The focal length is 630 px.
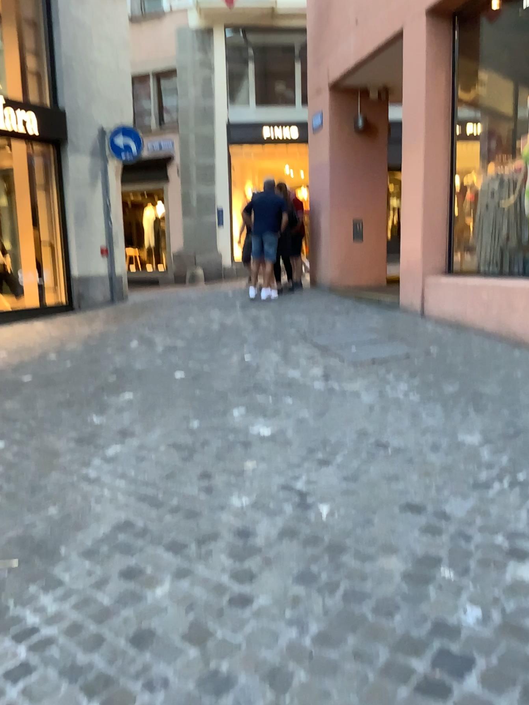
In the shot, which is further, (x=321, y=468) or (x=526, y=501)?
(x=321, y=468)

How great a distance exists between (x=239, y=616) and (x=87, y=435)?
2.31 metres

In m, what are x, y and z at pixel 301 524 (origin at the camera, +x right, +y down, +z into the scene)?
(0.15, 0.71, 2.62)

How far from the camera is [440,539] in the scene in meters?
2.36

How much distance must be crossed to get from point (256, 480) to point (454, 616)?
136 centimetres

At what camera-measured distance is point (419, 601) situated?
2.01 metres

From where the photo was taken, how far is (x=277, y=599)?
2115mm

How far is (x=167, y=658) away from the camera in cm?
187

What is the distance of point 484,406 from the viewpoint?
3.94m

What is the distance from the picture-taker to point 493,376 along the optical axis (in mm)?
4653

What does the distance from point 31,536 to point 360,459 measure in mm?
1603

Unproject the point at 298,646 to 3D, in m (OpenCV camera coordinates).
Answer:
(0.10, 0.87, 1.87)

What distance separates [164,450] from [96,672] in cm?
186

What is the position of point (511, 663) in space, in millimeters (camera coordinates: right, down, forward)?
(668, 844, 1704)

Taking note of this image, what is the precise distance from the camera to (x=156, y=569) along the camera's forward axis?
2.38 m

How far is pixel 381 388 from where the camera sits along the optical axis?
456cm

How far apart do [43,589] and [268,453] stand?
143cm

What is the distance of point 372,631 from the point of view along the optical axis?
1.90 m

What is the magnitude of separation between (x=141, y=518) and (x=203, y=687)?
1162mm
